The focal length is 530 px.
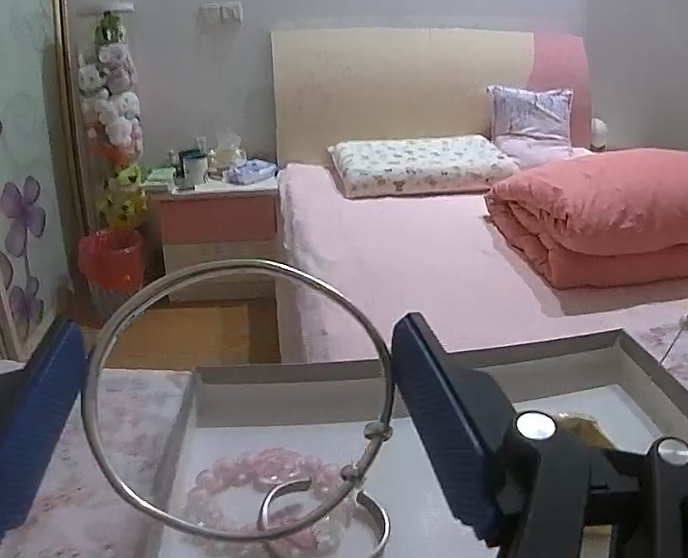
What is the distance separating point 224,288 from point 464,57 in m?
1.371

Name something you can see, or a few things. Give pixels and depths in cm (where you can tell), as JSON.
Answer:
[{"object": "silver cuff", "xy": [367, 549], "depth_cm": 24.6}, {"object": "nightstand", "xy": [217, 217], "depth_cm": 186.0}, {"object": "large thin silver bangle", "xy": [158, 498]}, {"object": "red bin", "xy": [111, 260], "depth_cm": 175.9}, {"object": "pink bead bracelet", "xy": [234, 468]}, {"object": "folded pink duvet", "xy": [618, 209], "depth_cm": 109.8}]

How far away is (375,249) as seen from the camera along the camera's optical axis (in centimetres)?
139.5

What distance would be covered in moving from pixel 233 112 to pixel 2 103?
0.956 meters

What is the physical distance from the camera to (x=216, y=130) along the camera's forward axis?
2056mm

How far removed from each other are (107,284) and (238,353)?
0.562 metres

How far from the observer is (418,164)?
1.809 meters

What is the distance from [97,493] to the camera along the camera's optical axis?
26.3cm

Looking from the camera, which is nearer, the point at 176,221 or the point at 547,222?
the point at 547,222

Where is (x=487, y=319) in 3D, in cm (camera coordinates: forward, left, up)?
(107.5, -30.2, -9.1)

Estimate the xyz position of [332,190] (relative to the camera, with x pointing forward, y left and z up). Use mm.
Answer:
(1814, 40, 308)

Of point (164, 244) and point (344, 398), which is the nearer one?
point (344, 398)

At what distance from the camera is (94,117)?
1.778 m

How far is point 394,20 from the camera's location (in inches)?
78.48

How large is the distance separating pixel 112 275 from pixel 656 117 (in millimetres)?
2738

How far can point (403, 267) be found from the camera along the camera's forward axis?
1.299m

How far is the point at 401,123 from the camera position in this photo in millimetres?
2087

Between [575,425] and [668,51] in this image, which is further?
[668,51]
